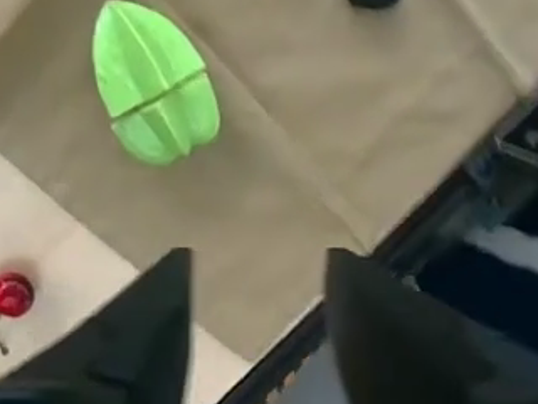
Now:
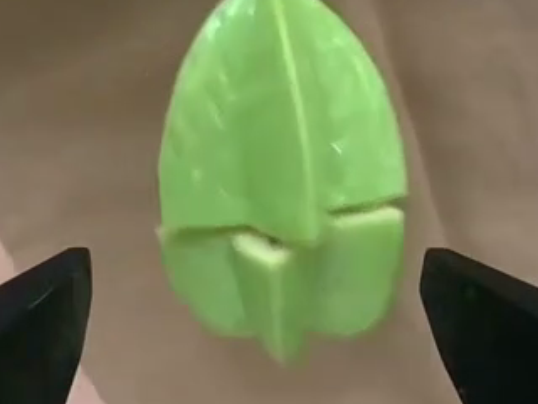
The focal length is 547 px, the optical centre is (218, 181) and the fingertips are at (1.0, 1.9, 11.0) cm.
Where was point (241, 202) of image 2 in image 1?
[140, 93]
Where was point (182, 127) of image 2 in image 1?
[102, 72]
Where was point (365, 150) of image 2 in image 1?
[180, 53]
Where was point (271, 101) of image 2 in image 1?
[133, 48]
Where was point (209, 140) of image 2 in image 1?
[114, 72]
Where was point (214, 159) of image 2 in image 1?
[120, 78]
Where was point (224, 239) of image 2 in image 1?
[137, 112]
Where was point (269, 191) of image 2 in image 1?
[146, 79]
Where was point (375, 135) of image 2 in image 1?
[181, 46]
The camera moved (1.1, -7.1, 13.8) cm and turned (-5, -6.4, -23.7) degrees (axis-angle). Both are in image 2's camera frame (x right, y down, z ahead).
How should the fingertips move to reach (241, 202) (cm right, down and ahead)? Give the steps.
In image 1: (140, 93)
Lens distortion: small
With the camera's turn undone = (140, 93) rotated by (5, 6.4, 23.7) degrees = (251, 33)
Disparity in y = 33 - 202 = -169 px
Pixels from centre = 33 - 181 = -148 px
Depth = (focal length * move down - pixels from centre * move ahead) / disparity = (547 * (-7.1) - (-148) * 13.8) / (-169) = (-3883.7 - (-2042.4)) / (-169) = -1841.3 / (-169) = 10.9 cm
Right of the camera = (x - centre x) * depth / focal length = (241 - 218) * 10.9 / 547 = 0.5 cm
Down from the camera = (y - centre y) * depth / focal length = (202 - 181) * 10.9 / 547 = 0.4 cm
Offset = (right, down, depth) - fingertips = (0.5, 0.4, 10.9) - (1.0, 1.9, 11.0) = (-0.5, -1.5, -0.1) cm
Between the fingers? maybe
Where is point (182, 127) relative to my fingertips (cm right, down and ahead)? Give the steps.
In image 1: (102, 72)
Lens distortion: small
With the camera's turn undone = (102, 72) rotated by (5, 6.4, 23.7) degrees = (225, -1)
Disparity in y = -1 - 127 = -128 px
Pixels from centre = -1 - 181 = -182 px
Depth = (focal length * move down - pixels from centre * move ahead) / disparity = (547 * (-7.1) - (-182) * 13.8) / (-128) = (-3883.7 - (-2511.6)) / (-128) = -1372.1 / (-128) = 10.7 cm
Right of the camera = (x - centre x) * depth / focal length = (182 - 218) * 10.7 / 547 = -0.7 cm
Down from the camera = (y - centre y) * depth / focal length = (127 - 181) * 10.7 / 547 = -1.1 cm
Offset = (right, down, depth) - fingertips = (-0.7, -1.1, 10.7) - (1.0, 1.9, 11.0) = (-1.7, -3.0, -0.3) cm
Between the fingers? no
